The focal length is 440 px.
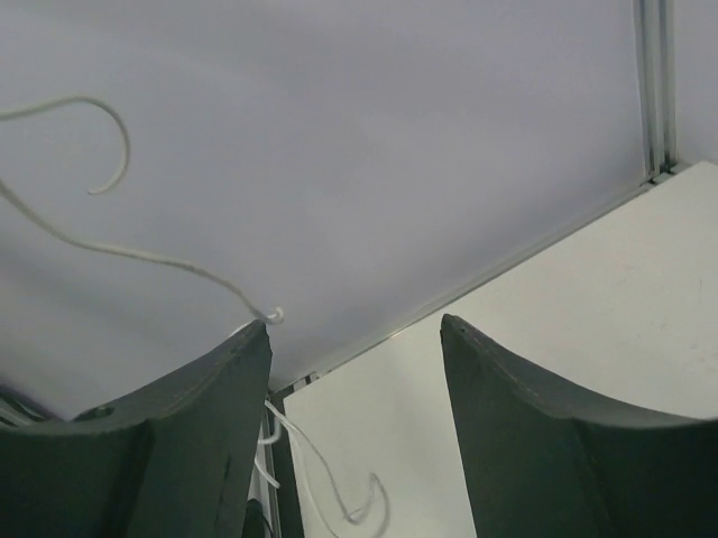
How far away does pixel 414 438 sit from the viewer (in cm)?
50.6

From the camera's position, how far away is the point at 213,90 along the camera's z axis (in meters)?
0.482

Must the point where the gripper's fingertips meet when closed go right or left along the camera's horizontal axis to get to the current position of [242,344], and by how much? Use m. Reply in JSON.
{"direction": "left", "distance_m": 0.030}

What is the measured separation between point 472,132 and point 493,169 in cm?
6.7

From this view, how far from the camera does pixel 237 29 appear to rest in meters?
0.459

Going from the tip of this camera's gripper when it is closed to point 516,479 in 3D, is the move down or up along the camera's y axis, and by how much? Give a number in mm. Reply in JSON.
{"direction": "down", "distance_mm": 20}

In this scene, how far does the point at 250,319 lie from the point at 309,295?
0.309 ft

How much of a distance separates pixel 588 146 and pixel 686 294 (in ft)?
0.886

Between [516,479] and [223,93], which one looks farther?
[223,93]

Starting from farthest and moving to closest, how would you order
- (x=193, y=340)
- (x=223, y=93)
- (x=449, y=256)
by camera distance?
1. (x=449, y=256)
2. (x=193, y=340)
3. (x=223, y=93)

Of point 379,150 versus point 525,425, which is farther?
point 379,150

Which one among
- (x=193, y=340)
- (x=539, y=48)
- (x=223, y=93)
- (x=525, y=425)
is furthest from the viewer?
(x=193, y=340)

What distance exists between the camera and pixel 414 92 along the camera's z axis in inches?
21.29

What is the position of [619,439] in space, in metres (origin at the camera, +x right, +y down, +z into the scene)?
(0.029, 0.018, 0.048)

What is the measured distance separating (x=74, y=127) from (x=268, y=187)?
217mm

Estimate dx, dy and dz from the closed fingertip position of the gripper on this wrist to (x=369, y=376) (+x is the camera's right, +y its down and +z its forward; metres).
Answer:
(0.014, 0.123, 0.456)

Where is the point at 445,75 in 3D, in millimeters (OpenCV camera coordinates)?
(106, -247, 541)

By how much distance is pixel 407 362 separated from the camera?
1.948ft

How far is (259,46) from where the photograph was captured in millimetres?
472

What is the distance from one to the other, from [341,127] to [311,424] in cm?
39.0

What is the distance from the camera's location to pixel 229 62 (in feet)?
1.549

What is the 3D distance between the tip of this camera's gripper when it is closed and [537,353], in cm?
42.7

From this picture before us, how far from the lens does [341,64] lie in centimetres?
50.3

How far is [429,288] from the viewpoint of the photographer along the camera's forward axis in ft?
2.322

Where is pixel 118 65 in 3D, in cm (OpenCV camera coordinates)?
(-25.0, -21.6, 44.8)

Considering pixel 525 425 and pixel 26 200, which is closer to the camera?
pixel 525 425

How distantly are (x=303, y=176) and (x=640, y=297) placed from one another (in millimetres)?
432
